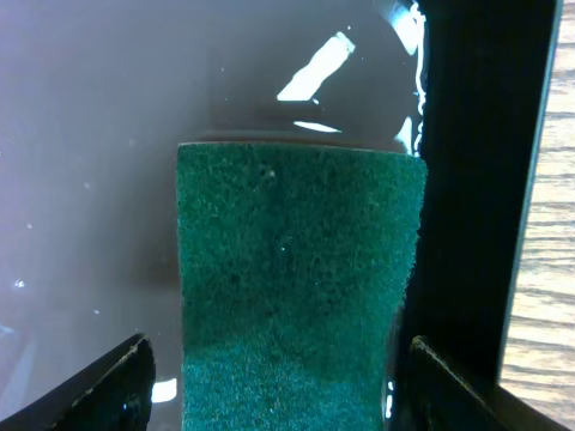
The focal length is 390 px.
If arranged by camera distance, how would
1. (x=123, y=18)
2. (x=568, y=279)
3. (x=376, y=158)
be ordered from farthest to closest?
(x=568, y=279)
(x=123, y=18)
(x=376, y=158)

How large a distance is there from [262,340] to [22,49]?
0.326 feet

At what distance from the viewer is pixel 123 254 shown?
11.5 cm

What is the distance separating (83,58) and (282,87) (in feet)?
0.18

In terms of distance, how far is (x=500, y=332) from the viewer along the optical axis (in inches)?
3.23

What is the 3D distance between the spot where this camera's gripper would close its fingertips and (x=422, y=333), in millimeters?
41

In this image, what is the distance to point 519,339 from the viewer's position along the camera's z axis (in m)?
0.13

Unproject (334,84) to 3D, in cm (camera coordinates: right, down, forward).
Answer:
(1.3, -3.6, 10.7)

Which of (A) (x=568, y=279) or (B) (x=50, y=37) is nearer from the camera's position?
(B) (x=50, y=37)

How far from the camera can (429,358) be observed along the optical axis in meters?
0.08

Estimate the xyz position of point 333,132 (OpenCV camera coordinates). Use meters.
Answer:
(0.013, -0.023, 0.110)

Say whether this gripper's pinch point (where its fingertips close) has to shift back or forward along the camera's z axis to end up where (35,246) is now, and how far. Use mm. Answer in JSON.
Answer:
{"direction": "forward", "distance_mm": 18}

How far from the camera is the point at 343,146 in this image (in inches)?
4.36

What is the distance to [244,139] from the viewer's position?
0.11m

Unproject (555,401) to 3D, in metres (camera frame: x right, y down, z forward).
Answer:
(0.092, 0.064, 0.134)

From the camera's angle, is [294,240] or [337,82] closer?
[294,240]

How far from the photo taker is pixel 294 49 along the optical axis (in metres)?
0.10

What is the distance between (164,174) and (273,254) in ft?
0.15

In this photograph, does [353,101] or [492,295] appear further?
[353,101]

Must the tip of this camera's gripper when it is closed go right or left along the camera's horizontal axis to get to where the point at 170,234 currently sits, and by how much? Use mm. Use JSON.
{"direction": "left", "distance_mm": 32}

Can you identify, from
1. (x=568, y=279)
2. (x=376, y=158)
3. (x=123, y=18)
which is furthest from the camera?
(x=568, y=279)

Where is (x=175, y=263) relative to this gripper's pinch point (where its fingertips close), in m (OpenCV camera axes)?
(-0.032, -0.020, 0.022)

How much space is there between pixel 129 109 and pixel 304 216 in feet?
0.20

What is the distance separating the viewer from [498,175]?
0.270ft

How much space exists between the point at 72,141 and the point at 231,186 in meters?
0.06

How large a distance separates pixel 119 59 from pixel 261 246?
67 millimetres

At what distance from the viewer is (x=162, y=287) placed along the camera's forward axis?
0.12 metres
